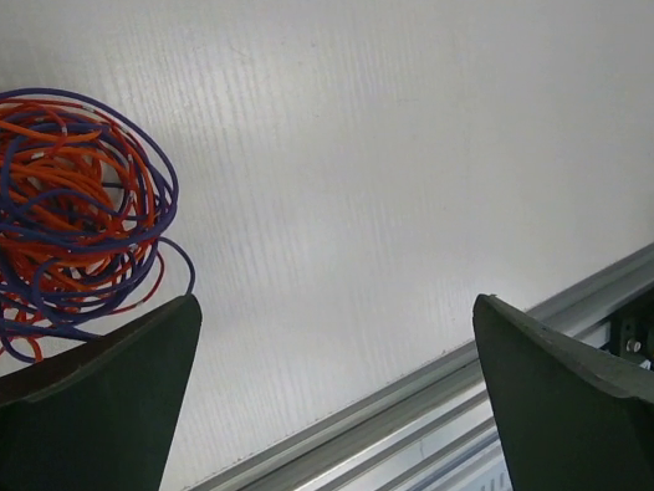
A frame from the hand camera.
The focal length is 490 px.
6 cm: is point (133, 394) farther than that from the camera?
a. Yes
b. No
a. Yes
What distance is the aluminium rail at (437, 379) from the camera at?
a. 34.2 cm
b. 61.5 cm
a. 34.2 cm
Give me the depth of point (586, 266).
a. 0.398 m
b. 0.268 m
a. 0.398 m
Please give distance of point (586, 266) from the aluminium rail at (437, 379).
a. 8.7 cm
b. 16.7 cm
b. 16.7 cm
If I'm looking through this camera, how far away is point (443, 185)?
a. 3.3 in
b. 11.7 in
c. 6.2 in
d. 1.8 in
b. 11.7 in
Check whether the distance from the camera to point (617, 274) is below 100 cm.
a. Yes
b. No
a. Yes
